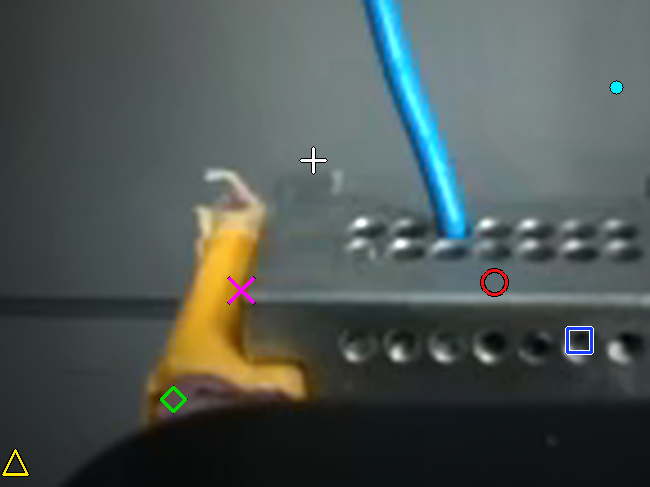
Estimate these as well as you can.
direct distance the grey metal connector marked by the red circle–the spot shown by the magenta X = 2.3 centimetres
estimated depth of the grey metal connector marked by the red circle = 11.2 centimetres
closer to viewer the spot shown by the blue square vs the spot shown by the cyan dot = the spot shown by the blue square
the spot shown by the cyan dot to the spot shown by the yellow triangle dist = 15.9 centimetres
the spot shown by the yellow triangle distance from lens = 31.0 centimetres
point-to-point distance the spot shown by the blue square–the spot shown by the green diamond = 3.4 centimetres
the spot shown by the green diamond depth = 11.5 centimetres
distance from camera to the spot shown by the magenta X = 12.0 centimetres
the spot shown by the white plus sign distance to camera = 26.3 centimetres
